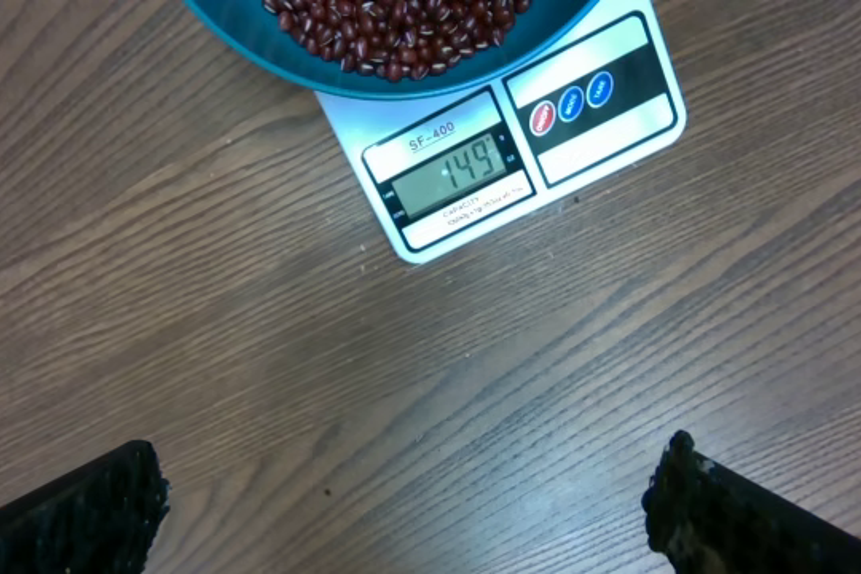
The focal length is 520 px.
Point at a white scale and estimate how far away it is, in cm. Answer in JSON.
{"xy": [466, 157], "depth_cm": 24.7}
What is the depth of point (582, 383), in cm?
28.4
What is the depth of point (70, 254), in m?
0.28
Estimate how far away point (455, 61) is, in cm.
21.0
